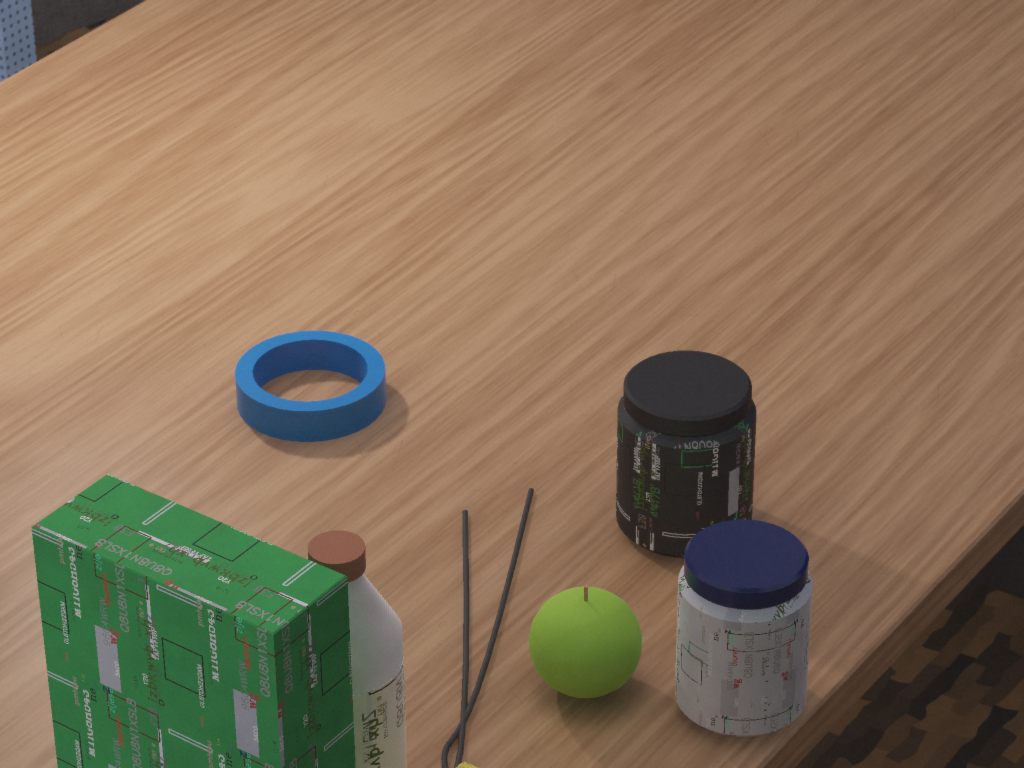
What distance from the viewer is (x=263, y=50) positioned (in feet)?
8.226

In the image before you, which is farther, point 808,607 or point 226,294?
point 226,294

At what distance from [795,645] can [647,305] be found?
47.6 centimetres

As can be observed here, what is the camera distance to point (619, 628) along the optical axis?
177.6 cm

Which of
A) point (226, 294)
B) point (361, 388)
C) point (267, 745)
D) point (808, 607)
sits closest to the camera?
point (267, 745)

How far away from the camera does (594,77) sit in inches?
97.00

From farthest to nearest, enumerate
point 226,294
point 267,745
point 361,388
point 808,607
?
point 226,294 > point 361,388 > point 808,607 > point 267,745

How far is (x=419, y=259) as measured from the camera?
7.307 ft

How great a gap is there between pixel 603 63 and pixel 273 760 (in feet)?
3.459

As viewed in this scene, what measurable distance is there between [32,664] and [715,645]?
0.408 metres

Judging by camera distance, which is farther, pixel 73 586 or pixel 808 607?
pixel 808 607

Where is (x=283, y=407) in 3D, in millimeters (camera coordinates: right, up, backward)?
(-148, -15, -2022)

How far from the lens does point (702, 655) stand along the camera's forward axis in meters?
1.747

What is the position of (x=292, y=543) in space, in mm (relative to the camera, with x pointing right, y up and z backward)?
(-136, -99, -1936)

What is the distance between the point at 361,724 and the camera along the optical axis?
5.408ft

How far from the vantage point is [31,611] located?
1.878 metres

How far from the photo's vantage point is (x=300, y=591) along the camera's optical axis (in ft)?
5.016

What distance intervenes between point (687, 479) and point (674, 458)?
1.7 cm

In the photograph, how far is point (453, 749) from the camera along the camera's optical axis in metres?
1.767

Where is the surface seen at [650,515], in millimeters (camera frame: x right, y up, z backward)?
(85, -80, -1904)

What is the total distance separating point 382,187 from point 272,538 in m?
0.450

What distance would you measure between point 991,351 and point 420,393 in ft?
1.279
